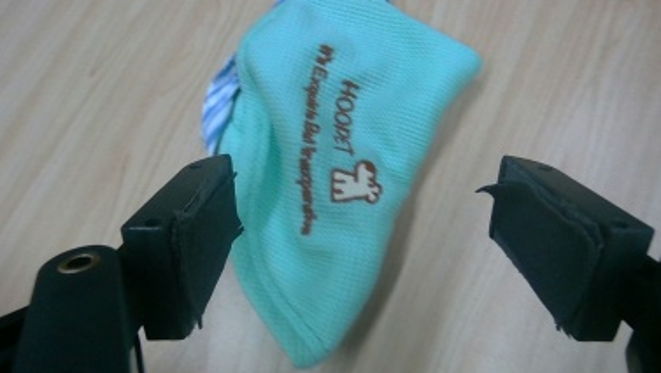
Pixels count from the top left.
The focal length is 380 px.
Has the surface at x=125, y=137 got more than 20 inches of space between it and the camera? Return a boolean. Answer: false
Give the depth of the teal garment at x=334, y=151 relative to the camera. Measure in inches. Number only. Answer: 6.9
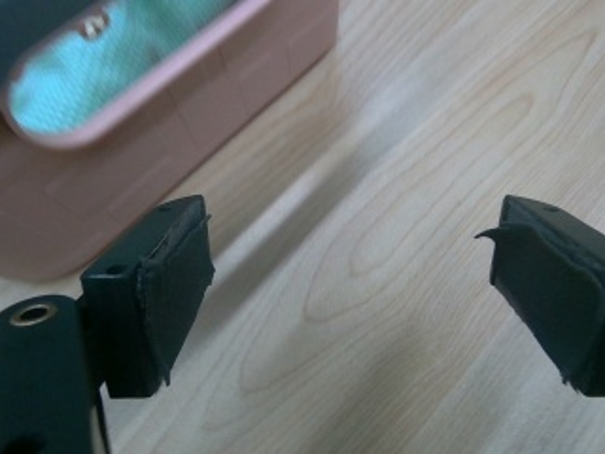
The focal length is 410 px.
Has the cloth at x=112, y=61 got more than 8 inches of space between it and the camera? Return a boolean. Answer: false
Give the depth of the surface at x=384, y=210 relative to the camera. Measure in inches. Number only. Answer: 5.9
